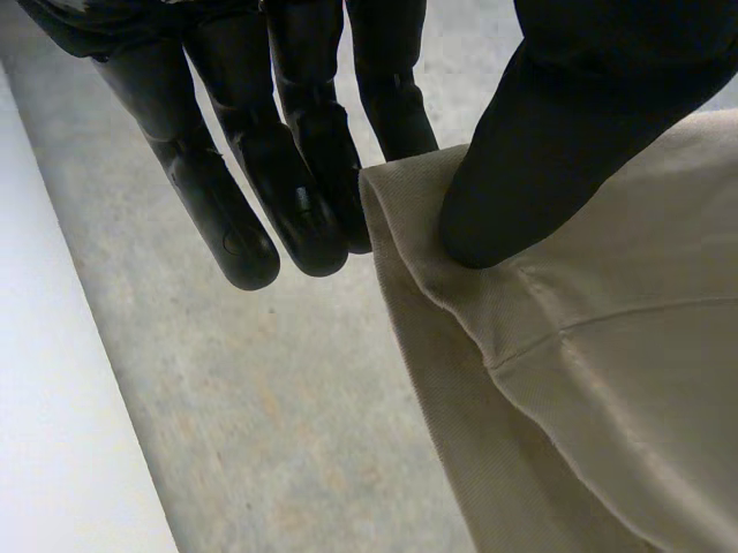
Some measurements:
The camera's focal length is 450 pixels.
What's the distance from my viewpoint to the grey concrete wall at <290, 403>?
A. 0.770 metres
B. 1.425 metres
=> A. 0.770 metres
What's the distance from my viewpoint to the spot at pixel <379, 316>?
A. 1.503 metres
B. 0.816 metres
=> B. 0.816 metres
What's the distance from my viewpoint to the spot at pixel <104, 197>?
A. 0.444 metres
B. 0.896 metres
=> B. 0.896 metres
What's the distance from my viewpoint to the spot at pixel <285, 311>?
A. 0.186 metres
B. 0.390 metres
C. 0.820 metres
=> C. 0.820 metres
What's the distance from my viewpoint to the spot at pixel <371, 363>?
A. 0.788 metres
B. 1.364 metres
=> A. 0.788 metres
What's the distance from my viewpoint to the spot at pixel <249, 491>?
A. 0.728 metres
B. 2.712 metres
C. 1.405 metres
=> A. 0.728 metres
